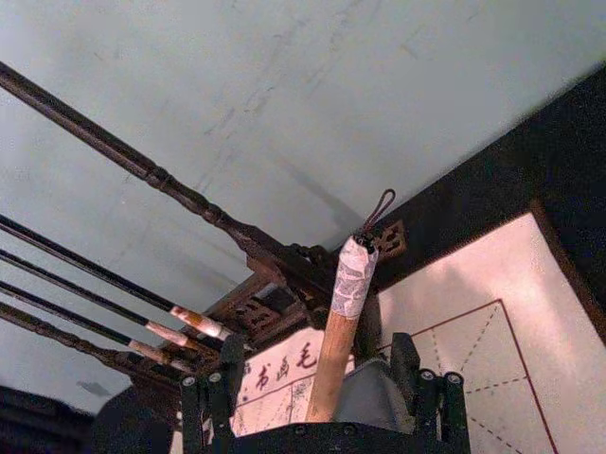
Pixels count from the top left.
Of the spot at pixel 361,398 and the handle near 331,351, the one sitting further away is the spot at pixel 361,398.
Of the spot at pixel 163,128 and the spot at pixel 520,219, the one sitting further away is the spot at pixel 163,128.
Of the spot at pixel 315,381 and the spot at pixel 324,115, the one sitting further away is the spot at pixel 324,115.
